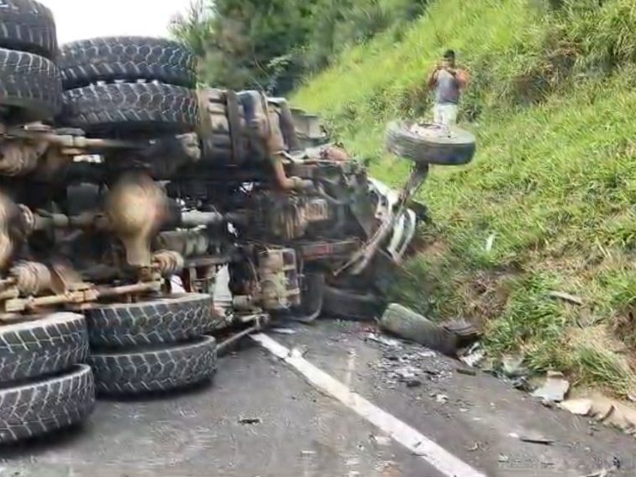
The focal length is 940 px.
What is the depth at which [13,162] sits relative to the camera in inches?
165

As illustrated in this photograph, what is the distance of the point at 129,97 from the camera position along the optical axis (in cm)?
460

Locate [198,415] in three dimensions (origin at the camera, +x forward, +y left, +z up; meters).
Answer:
(4.25, 0.54, -0.80)

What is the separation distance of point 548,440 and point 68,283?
2.35m

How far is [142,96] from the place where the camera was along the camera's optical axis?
462cm

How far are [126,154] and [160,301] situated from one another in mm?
846

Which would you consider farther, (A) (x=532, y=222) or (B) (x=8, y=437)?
(A) (x=532, y=222)

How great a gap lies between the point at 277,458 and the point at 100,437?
30.8 inches

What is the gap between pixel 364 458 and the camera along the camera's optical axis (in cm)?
362

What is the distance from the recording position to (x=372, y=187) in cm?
759

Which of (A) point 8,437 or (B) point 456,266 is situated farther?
(B) point 456,266

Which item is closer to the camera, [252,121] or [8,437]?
[8,437]

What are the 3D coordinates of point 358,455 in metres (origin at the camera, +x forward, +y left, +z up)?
(3.65, -0.16, -0.85)

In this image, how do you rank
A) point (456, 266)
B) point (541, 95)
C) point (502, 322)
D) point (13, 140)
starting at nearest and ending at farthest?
point (13, 140)
point (502, 322)
point (456, 266)
point (541, 95)

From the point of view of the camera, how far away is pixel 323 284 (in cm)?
696

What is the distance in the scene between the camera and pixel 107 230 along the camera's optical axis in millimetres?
4986

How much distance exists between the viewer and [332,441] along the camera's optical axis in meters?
3.85

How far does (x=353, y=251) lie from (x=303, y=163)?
2.69 ft

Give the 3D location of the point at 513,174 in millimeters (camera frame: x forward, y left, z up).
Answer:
(8235, -1712, 563)

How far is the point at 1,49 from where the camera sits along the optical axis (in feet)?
12.4

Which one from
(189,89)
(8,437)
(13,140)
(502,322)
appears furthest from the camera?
(502,322)

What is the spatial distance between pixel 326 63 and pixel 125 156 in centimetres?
1574

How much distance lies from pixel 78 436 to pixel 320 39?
17582 mm
